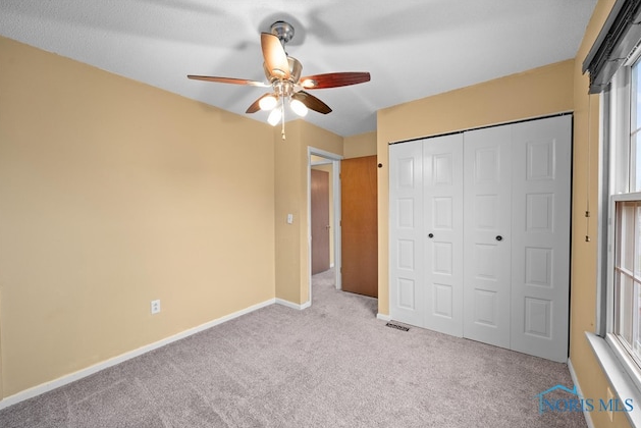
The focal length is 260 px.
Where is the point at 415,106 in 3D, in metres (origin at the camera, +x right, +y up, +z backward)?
(0.99, 1.12, -2.65)

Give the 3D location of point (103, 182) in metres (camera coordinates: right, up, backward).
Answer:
(-1.73, 0.25, -2.05)

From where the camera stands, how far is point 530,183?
2.10 metres

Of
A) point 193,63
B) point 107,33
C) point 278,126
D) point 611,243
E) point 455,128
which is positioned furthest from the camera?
point 278,126

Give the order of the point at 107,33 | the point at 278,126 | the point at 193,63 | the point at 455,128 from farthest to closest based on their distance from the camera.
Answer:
the point at 278,126 > the point at 455,128 > the point at 193,63 > the point at 107,33

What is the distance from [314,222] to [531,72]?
142 inches

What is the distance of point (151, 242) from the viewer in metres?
2.33

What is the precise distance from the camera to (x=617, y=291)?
1.28 m

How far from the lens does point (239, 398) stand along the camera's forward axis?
1.70 meters

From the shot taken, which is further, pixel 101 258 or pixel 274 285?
pixel 274 285

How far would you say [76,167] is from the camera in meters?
1.93

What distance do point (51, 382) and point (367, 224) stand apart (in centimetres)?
339

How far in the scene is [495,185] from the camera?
7.38 feet

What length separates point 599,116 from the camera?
1.37m

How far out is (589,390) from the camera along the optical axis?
144cm

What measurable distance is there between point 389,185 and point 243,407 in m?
2.33

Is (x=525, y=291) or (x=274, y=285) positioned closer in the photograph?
(x=525, y=291)

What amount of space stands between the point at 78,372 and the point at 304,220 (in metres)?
2.38

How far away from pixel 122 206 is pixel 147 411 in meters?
1.53

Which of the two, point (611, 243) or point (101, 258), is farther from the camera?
point (101, 258)

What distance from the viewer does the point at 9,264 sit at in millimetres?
1670

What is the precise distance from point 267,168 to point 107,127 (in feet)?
5.50

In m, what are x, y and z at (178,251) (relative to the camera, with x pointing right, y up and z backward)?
(-1.39, -0.37, -2.52)
